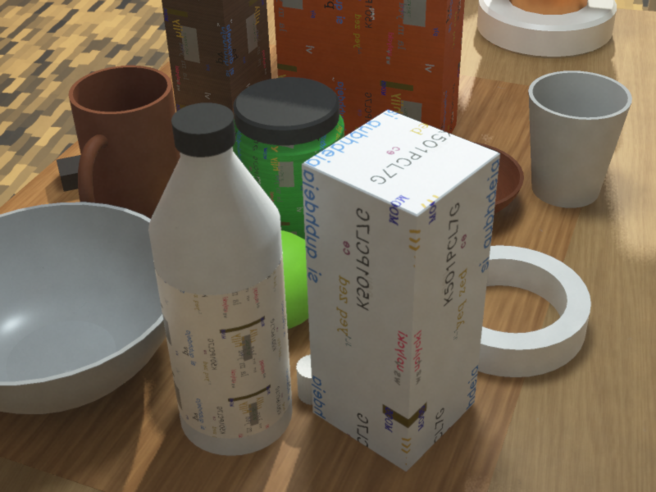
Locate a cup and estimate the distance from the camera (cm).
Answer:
(574,141), 70.6 cm

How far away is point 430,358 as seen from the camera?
513 mm

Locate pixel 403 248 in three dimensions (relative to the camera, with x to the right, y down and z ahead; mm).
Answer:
(36, 1, 456)

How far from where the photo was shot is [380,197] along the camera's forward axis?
450 mm

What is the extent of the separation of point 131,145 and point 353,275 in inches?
9.88

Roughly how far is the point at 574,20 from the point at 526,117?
14.7 cm

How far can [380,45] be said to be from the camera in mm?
772

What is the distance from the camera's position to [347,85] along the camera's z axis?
0.806 m

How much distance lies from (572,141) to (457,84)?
5.89 inches

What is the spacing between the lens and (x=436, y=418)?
552 mm

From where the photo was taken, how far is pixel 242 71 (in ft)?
2.774

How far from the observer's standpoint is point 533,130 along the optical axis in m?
0.730

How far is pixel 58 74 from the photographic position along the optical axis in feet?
7.814

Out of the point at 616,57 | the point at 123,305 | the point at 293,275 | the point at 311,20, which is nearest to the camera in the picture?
the point at 293,275

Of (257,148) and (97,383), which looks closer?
(97,383)

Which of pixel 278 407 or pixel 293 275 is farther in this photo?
pixel 293 275

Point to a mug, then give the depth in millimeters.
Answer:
(125,137), 668 millimeters

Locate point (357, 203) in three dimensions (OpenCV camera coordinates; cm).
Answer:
(1.4, -2.0, 46.3)

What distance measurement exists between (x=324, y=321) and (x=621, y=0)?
239.6 cm
